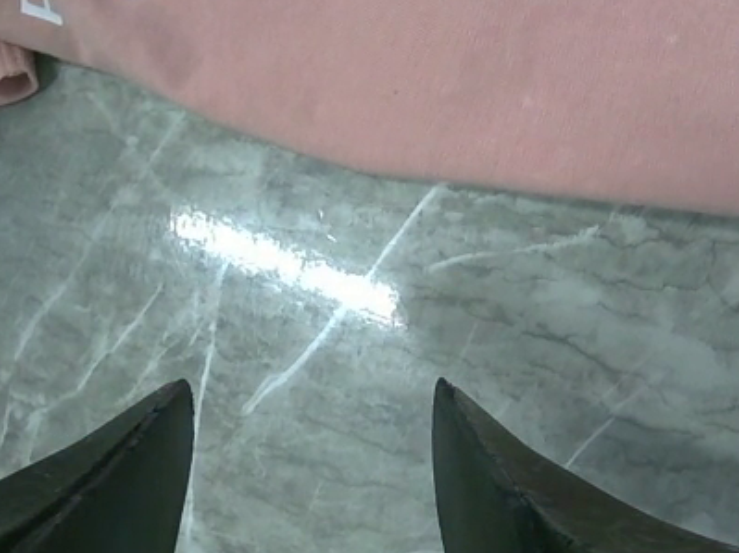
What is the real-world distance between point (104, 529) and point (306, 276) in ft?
0.432

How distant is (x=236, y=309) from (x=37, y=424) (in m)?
0.099

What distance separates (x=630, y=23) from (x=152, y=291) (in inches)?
6.29

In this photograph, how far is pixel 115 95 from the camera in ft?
0.766

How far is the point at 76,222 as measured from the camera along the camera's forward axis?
0.245 meters

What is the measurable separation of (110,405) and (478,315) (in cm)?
13.5

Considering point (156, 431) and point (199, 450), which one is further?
point (199, 450)

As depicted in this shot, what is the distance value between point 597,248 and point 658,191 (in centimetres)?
2.4

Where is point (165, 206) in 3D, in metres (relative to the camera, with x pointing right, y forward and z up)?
(-0.065, 0.232, 0.022)

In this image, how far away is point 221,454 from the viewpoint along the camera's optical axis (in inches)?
9.30

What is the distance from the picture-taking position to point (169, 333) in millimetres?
237

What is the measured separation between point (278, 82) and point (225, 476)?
12.7 cm

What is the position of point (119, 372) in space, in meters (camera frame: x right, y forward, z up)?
(-0.087, 0.246, -0.033)

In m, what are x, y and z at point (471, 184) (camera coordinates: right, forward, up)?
(0.026, 0.191, 0.024)

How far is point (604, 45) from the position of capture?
0.562ft

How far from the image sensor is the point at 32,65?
235mm

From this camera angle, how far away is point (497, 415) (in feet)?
0.666

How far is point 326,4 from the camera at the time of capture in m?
0.204

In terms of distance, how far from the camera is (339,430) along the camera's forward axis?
220 millimetres

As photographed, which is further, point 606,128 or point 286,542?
point 286,542

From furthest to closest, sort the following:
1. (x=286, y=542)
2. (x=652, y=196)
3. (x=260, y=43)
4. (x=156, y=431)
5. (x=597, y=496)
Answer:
(x=286, y=542), (x=260, y=43), (x=652, y=196), (x=156, y=431), (x=597, y=496)

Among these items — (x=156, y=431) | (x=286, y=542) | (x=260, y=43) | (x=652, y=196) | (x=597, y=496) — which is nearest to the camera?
(x=597, y=496)

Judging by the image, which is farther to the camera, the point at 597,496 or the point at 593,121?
the point at 593,121
